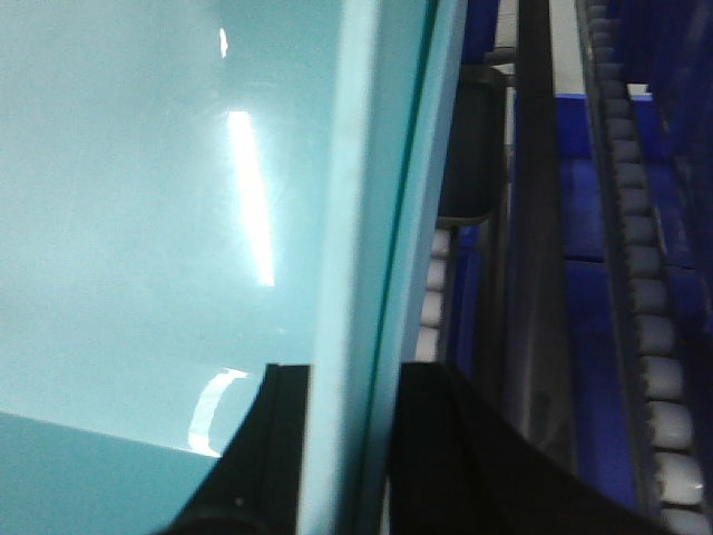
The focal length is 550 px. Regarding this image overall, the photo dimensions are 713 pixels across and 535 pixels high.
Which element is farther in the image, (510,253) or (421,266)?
(510,253)

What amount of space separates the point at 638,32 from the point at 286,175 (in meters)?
0.48

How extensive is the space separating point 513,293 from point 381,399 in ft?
1.00

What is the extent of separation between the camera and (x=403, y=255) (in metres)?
0.10

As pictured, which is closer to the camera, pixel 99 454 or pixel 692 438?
pixel 99 454

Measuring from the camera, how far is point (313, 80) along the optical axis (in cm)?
20.5

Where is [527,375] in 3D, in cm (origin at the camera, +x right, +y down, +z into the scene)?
(10.3, 7.5, 33.5)

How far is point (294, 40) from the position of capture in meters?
0.21

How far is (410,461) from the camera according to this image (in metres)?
0.08

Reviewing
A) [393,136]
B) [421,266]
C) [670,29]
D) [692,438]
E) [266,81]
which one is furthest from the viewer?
[670,29]

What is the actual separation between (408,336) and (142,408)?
0.14 metres

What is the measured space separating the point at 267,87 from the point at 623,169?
1.416 ft

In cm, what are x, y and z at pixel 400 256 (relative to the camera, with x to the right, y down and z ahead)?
(0.8, 0.1, 10.4)

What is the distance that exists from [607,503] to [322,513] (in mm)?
35

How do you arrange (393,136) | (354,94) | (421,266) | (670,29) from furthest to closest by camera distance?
1. (670,29)
2. (421,266)
3. (393,136)
4. (354,94)

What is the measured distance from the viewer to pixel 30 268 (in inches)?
8.63

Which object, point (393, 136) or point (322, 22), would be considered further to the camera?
point (322, 22)

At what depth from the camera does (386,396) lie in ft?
0.30

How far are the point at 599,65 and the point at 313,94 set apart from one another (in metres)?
0.52

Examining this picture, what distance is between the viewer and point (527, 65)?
54.1cm

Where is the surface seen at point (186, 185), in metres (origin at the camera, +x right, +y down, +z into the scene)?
(-0.063, -0.024, 0.204)

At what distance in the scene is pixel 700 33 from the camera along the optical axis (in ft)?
1.29

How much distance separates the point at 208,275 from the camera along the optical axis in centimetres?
20.2
